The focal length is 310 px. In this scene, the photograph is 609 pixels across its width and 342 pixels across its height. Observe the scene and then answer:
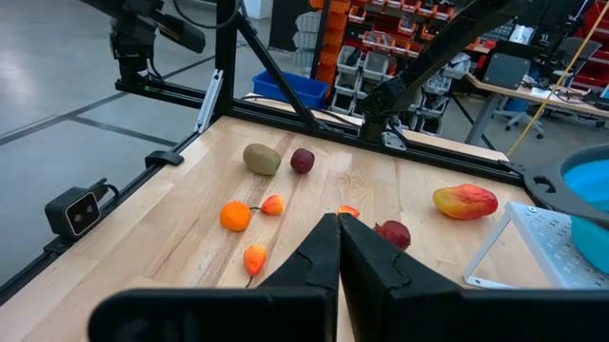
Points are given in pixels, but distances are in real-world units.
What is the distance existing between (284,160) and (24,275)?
416 millimetres

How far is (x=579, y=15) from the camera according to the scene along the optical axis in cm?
355.4

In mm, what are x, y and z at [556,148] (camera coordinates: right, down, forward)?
(2752, -272, 3370)

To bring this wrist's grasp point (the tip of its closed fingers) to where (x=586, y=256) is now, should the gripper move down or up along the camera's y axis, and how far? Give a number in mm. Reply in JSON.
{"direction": "down", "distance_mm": 60}

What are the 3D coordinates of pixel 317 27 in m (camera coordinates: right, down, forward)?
(0.087, -1.196, 2.510)

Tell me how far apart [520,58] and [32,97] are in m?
3.490

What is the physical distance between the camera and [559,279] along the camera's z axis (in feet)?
0.894

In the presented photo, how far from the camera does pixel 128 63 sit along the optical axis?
728 millimetres

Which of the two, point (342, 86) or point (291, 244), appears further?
point (342, 86)

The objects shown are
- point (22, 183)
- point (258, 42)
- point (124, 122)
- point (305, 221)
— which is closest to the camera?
point (305, 221)

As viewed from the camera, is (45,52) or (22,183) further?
(45,52)

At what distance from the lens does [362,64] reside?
226.1 centimetres

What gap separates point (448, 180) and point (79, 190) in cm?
65.6

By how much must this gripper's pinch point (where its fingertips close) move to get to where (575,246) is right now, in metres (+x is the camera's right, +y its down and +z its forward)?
(0.262, 0.056, 0.201)

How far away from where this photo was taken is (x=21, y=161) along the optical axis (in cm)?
173.1

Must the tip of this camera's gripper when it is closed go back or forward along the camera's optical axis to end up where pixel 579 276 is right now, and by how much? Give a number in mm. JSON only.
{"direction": "forward", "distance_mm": 168}

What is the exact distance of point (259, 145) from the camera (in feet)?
1.836

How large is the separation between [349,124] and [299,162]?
279 mm

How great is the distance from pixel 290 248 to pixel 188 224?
147mm

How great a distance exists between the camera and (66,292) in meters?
0.322

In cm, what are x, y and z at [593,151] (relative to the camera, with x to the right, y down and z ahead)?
(30.5, -2.3, 32.5)

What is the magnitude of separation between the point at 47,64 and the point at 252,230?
143.53 inches

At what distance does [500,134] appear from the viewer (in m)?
3.394

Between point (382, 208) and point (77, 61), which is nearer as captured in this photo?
point (382, 208)

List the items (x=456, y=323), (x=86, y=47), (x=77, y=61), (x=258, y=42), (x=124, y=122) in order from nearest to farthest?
(x=456, y=323), (x=258, y=42), (x=124, y=122), (x=77, y=61), (x=86, y=47)

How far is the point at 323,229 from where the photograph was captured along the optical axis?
0.089 metres

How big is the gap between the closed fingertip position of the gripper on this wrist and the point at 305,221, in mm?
376
